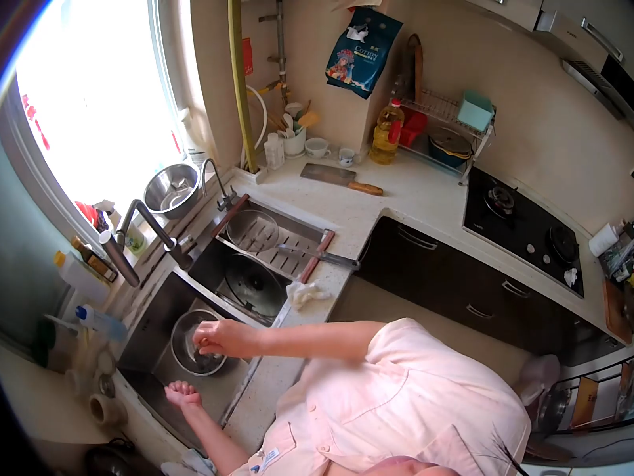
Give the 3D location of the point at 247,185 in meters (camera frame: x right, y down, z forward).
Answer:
(-0.263, -0.195, 0.871)

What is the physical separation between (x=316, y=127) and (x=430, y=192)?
560 mm

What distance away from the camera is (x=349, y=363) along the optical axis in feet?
1.113

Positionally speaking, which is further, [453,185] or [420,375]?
[453,185]

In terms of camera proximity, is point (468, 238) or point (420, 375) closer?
point (420, 375)

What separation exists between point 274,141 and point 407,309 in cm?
115.4

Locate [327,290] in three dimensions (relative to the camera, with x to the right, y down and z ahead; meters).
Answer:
(0.028, 0.143, 0.661)

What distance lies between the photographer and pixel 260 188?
87.0cm

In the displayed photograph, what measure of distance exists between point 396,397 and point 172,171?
2.793 ft

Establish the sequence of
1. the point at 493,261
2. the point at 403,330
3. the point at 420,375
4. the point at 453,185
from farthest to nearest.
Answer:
1. the point at 453,185
2. the point at 493,261
3. the point at 403,330
4. the point at 420,375

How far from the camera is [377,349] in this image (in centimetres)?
30.8

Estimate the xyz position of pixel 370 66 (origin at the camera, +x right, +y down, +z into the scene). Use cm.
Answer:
(13.8, -49.3, 56.0)

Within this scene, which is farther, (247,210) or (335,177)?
(335,177)

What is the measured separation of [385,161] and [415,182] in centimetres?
16.7

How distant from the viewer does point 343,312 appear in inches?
54.02

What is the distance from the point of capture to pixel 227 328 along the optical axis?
0.355m

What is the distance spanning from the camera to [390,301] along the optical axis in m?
1.357

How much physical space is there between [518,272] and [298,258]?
848 mm

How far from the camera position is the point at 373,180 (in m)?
0.907

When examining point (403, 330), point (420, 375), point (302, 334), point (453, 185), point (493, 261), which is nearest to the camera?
point (420, 375)

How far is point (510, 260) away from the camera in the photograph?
0.721 m

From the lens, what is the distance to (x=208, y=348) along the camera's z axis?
348 millimetres

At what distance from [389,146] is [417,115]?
0.702 ft
